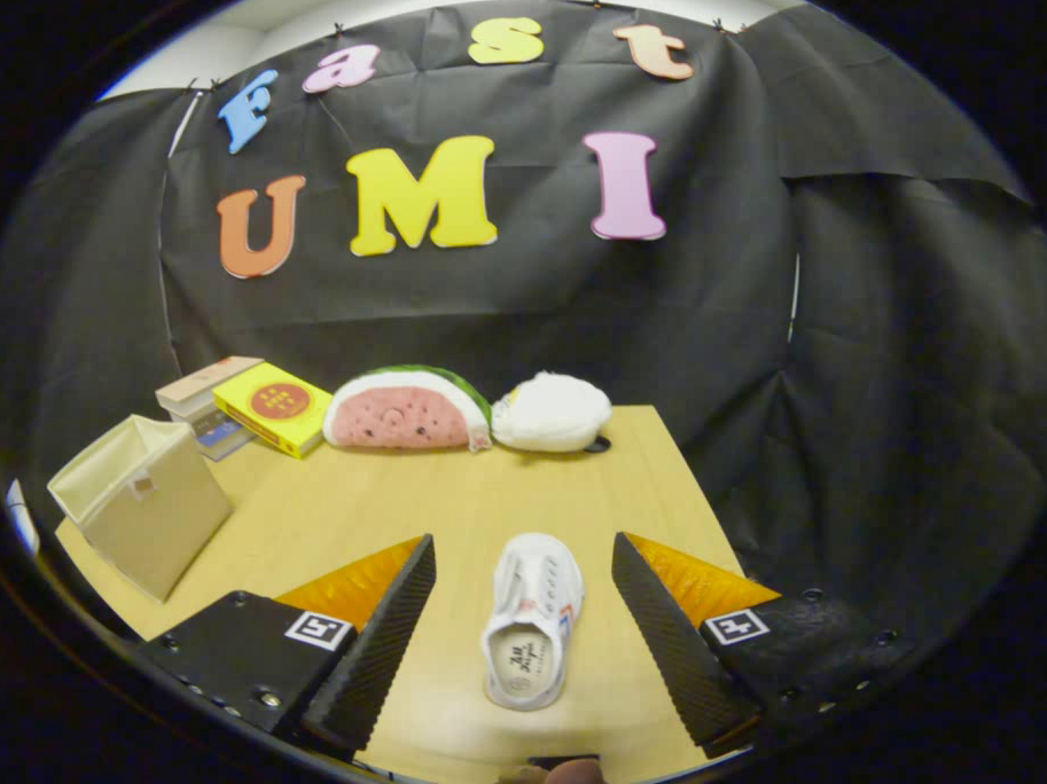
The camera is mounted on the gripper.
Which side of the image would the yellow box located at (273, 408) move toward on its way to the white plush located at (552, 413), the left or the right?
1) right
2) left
1
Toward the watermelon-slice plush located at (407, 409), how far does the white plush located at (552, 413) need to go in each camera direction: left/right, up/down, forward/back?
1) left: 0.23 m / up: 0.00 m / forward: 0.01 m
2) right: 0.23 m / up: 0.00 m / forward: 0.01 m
1
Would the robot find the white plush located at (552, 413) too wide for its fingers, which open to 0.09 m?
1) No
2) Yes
2
